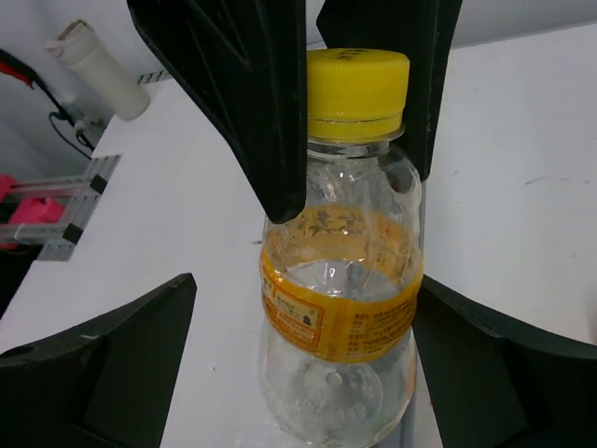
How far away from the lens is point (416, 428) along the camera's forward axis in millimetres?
338

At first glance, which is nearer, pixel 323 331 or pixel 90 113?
pixel 323 331

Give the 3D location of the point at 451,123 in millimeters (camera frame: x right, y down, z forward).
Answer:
(202, -140, 498)

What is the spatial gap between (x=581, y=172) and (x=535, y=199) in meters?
0.058

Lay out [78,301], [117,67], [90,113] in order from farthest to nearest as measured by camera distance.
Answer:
[90,113], [117,67], [78,301]

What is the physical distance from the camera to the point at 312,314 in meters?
0.105

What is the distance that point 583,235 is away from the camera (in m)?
0.369

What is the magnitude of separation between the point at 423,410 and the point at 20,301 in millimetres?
672

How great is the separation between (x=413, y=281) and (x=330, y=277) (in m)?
0.028

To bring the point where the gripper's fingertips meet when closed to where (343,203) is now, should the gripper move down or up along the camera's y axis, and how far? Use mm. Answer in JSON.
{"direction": "up", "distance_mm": 30}

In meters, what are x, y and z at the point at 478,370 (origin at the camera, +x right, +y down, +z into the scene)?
(0.044, 0.036, 0.091)

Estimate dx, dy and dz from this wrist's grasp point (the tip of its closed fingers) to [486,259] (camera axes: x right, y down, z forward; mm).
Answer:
(199, 13, 243)

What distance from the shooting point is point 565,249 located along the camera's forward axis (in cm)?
36.8

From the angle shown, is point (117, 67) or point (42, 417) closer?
point (42, 417)

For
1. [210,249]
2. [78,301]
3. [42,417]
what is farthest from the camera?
[78,301]

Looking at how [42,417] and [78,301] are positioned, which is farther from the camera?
[78,301]

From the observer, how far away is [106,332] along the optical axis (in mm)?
88

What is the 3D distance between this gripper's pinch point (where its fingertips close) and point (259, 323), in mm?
314

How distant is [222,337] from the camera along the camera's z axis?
1.484ft

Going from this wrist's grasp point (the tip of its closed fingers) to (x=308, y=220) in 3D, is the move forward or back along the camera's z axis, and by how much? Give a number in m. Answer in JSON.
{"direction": "back", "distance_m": 0.044}

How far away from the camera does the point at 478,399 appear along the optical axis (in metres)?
0.092

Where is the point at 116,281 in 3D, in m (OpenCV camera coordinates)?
(-0.293, 0.086, 0.571)

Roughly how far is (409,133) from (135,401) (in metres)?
0.111

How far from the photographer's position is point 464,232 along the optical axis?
1.363 feet

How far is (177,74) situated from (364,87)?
0.053 metres

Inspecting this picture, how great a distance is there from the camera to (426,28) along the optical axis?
101 mm

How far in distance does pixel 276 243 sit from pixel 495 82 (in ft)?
1.719
